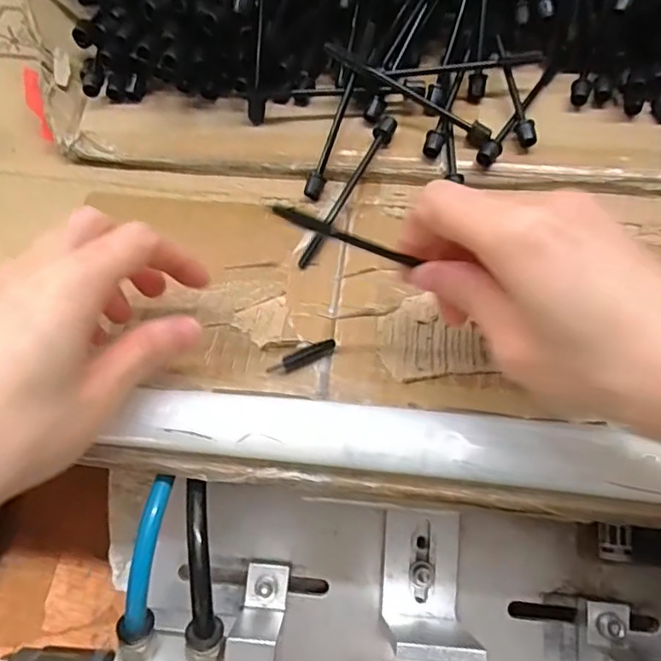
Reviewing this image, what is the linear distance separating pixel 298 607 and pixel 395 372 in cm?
13.4

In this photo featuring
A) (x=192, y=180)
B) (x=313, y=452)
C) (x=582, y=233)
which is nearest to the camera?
(x=582, y=233)

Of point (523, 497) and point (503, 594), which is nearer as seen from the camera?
point (523, 497)

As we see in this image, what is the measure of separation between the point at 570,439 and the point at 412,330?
83 millimetres

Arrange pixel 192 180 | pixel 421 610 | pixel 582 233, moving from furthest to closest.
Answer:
pixel 192 180 > pixel 421 610 > pixel 582 233

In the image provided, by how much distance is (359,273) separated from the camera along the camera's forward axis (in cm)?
28.3

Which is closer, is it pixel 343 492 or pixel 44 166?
pixel 343 492

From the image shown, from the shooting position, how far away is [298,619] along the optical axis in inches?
11.39

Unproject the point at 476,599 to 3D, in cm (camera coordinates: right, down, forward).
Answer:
(7.4, 13.6, 29.0)

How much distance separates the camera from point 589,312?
0.166 metres

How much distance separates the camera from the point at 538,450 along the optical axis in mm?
223

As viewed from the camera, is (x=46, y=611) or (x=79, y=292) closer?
(x=79, y=292)

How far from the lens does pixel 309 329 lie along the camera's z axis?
26.9cm

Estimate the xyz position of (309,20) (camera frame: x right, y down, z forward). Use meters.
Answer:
(-0.012, -0.173, 0.319)

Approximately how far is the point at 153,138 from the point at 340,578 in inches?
10.23

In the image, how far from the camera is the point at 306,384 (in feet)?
0.826

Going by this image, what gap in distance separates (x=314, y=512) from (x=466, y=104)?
24.4 centimetres

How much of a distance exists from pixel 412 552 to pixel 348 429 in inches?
4.05

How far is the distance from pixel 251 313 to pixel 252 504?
0.336 ft

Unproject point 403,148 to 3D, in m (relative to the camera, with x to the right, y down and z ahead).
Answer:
(0.041, -0.101, 0.318)

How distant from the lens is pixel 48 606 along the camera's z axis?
330mm

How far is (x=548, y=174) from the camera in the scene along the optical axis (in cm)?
30.9

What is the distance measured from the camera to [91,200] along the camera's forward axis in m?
0.311
